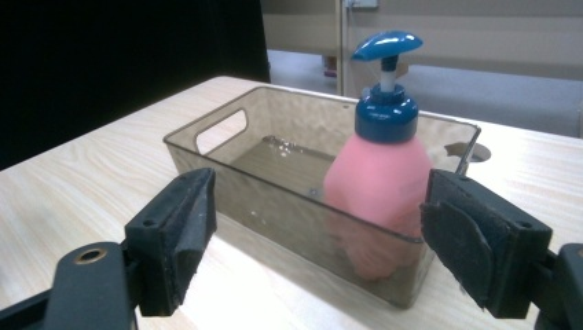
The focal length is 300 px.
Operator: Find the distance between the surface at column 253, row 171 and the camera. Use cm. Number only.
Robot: 36.8
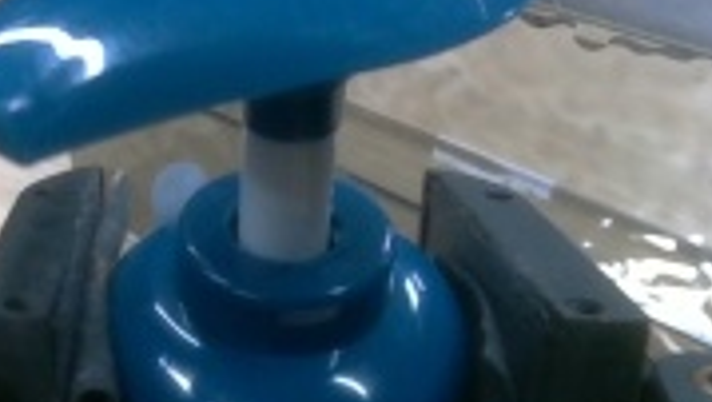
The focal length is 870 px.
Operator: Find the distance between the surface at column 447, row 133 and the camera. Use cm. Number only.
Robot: 42.1
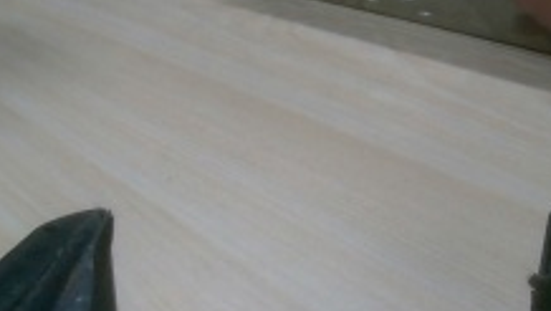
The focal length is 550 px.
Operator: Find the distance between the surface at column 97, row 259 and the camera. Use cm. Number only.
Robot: 8.6
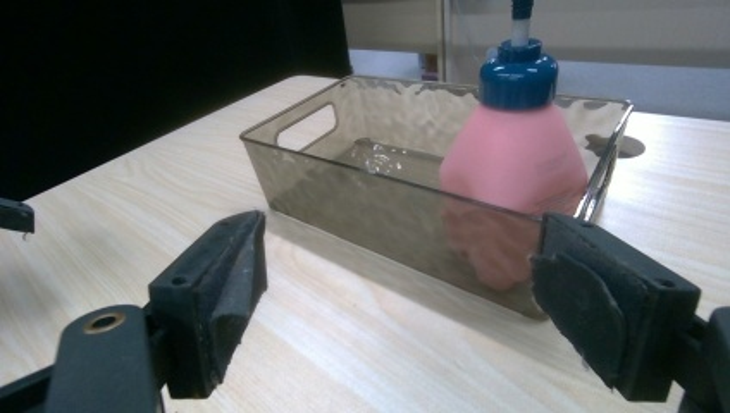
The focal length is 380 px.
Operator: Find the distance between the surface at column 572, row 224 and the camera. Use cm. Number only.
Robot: 8.7
